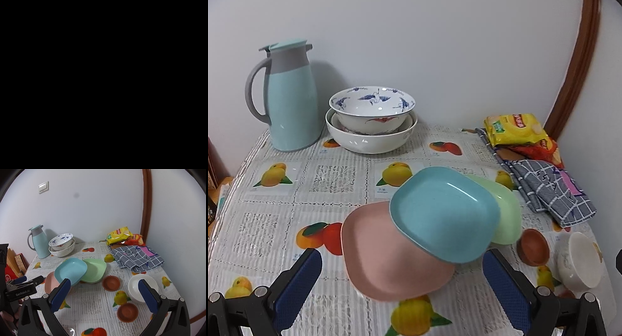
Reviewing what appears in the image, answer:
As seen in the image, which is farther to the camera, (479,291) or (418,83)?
(418,83)

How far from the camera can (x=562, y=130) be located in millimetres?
601

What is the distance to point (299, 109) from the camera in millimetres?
328

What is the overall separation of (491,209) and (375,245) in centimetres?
17.4

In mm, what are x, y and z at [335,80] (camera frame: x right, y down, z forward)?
(-196, -230, 427)

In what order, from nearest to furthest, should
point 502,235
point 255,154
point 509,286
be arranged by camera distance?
point 509,286 → point 502,235 → point 255,154

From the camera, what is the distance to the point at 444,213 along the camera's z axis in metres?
0.273

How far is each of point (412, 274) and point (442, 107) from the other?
457mm

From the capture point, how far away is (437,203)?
282mm

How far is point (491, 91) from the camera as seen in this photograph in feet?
1.747

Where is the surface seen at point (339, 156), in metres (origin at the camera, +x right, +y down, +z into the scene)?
(-0.153, -0.025, 0.375)

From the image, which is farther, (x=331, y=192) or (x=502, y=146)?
(x=502, y=146)

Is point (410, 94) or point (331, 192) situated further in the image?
point (410, 94)

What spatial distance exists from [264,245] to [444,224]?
27.1cm

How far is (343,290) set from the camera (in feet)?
0.629

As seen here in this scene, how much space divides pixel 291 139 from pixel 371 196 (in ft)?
0.742

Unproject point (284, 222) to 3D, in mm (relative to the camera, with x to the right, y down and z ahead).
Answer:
(-202, 78, 239)

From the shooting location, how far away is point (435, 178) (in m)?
0.304

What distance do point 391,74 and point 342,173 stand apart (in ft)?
0.941

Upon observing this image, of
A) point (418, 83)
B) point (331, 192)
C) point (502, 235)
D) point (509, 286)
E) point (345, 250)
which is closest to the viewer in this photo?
point (509, 286)

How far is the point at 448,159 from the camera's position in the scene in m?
0.426

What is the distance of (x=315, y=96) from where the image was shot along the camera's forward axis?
36.3 centimetres

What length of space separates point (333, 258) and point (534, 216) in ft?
1.264
